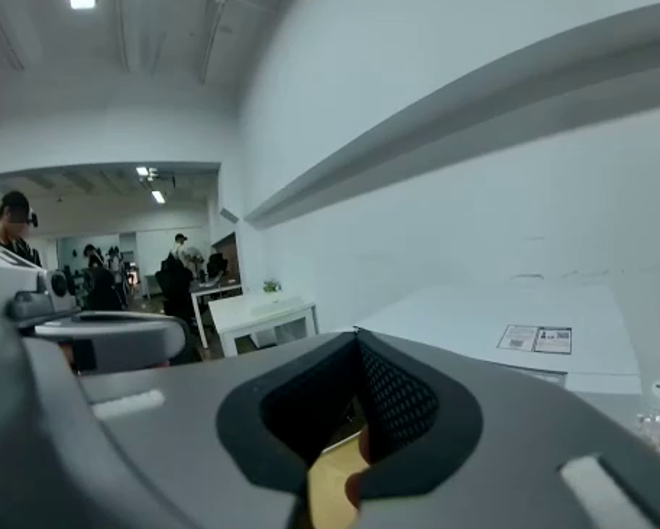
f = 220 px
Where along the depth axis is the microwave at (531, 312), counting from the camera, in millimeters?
277
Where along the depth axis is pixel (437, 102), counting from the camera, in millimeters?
431
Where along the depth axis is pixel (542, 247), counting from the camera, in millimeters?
395
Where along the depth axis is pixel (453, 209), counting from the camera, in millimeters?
577
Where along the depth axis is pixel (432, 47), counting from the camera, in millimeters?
344
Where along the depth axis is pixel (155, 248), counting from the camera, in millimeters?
4427
